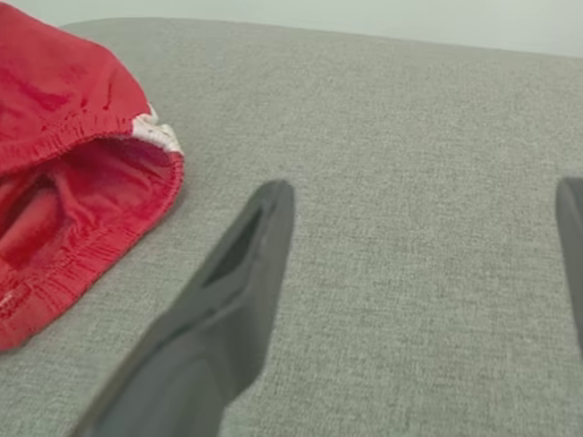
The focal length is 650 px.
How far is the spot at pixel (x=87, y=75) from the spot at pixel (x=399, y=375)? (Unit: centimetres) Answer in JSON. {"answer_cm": 19.5}
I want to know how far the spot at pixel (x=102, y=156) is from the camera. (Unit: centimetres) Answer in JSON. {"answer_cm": 30.6}
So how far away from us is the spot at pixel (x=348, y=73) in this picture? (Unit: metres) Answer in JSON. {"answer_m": 0.408}
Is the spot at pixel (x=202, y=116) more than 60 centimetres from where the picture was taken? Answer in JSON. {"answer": false}
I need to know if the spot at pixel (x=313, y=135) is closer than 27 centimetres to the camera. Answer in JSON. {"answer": false}
